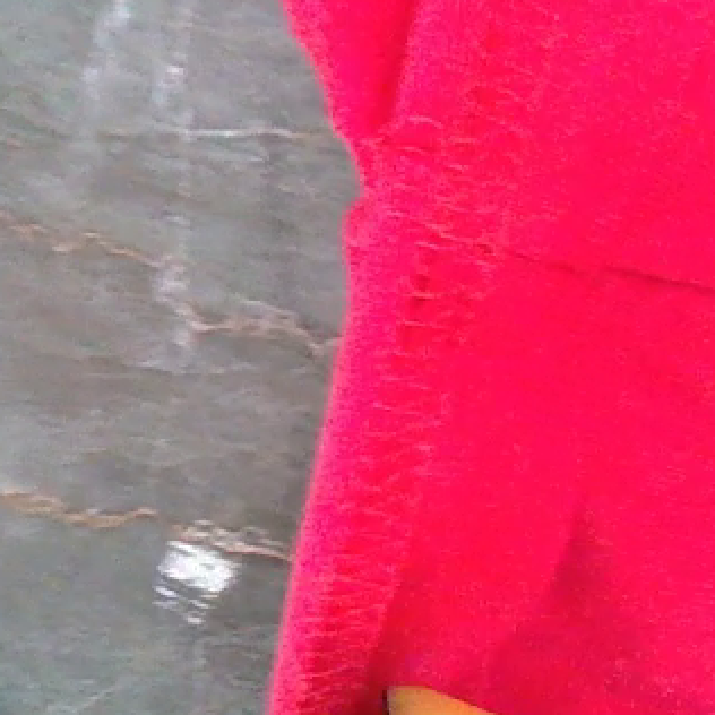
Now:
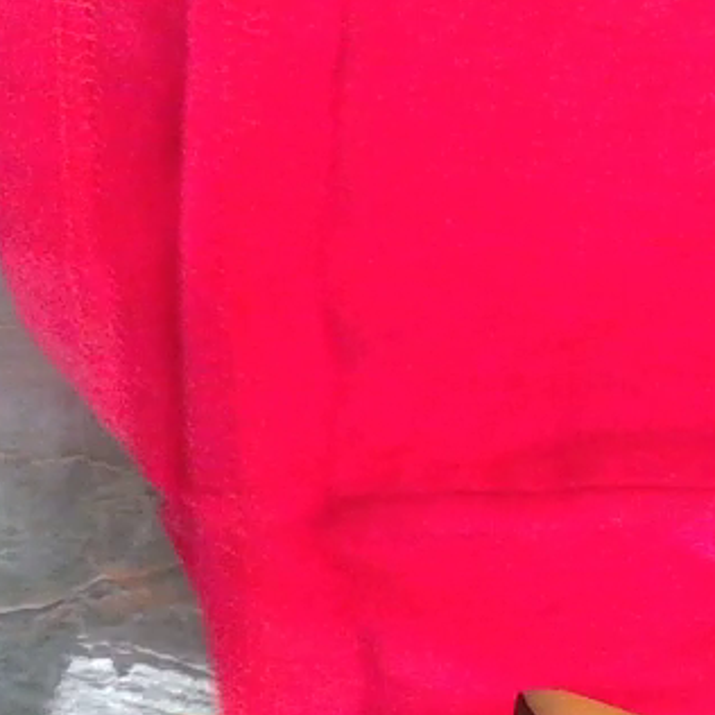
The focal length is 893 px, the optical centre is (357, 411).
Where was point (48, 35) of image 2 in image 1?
out of view
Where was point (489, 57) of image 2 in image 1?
out of view
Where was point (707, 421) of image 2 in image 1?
out of view
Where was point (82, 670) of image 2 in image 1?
out of view
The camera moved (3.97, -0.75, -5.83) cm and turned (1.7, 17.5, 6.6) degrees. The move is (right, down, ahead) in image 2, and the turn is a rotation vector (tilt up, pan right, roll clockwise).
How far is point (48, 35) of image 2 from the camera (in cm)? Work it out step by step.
In image 1: out of view, so can't triangulate
Depth: about 14.0 cm
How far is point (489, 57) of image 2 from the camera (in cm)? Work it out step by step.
In image 1: out of view, so can't triangulate
Depth: about 15.2 cm
